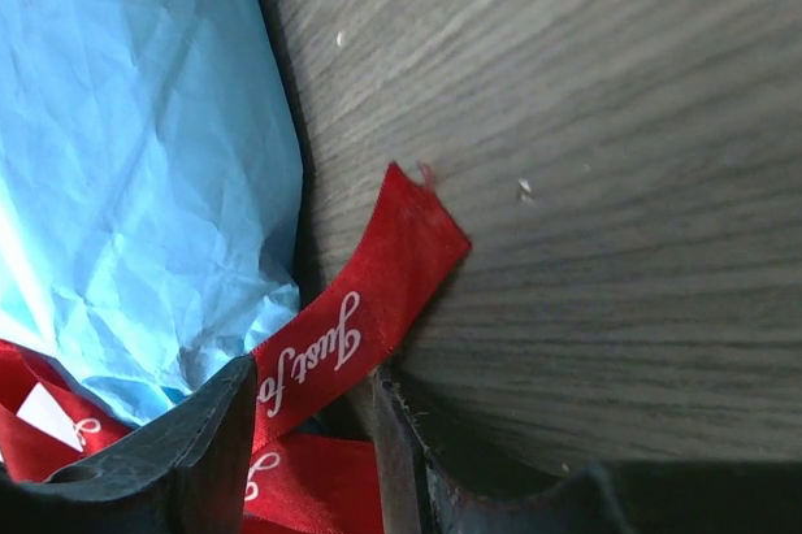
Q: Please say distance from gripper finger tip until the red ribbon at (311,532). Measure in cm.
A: 4.0 cm
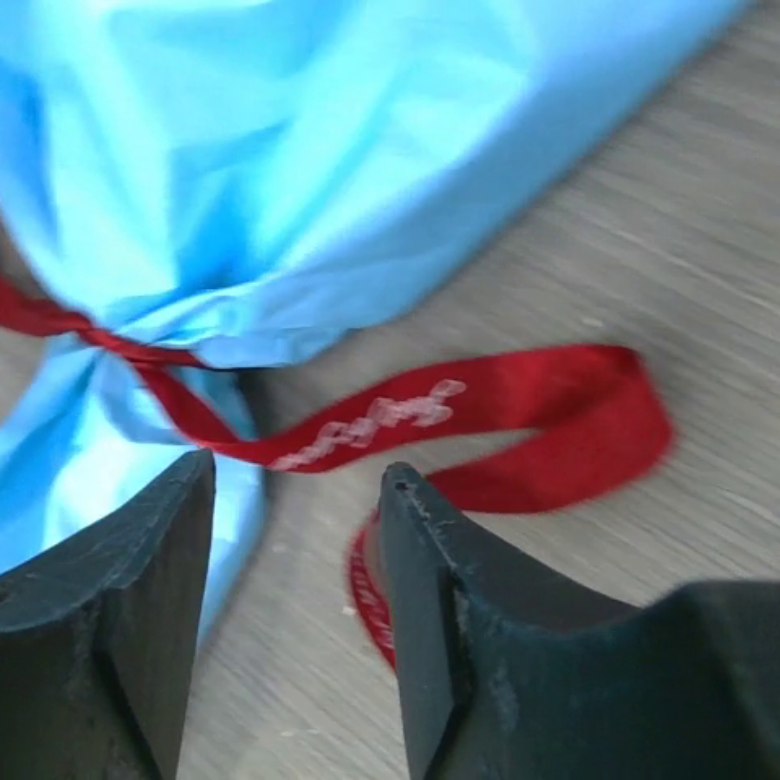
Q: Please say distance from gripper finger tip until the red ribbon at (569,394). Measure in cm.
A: 11.4 cm
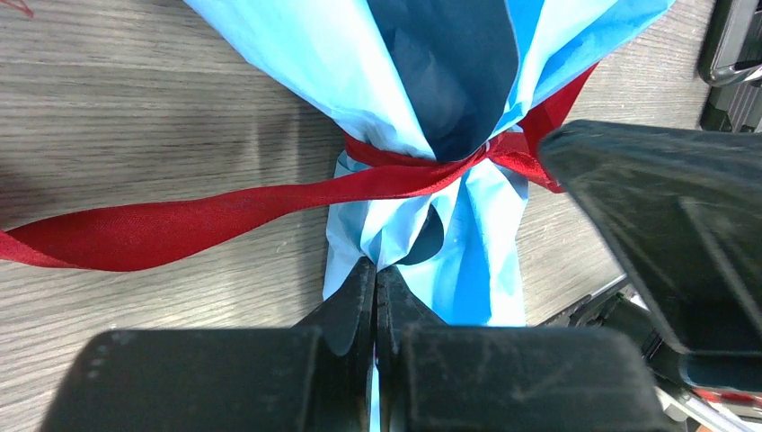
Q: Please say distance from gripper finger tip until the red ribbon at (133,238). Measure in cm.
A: 7.9 cm
